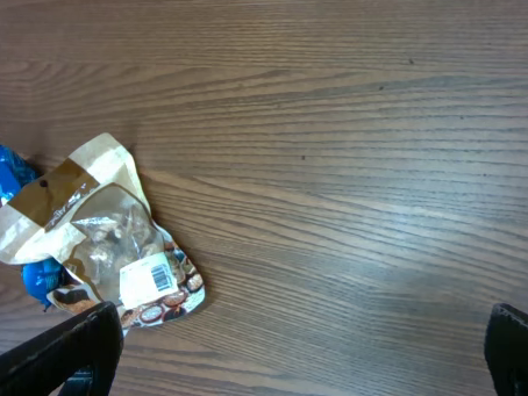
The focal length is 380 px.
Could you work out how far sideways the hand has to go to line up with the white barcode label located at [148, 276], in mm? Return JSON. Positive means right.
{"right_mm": -144}

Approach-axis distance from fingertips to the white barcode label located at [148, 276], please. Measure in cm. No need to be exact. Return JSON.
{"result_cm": 21}

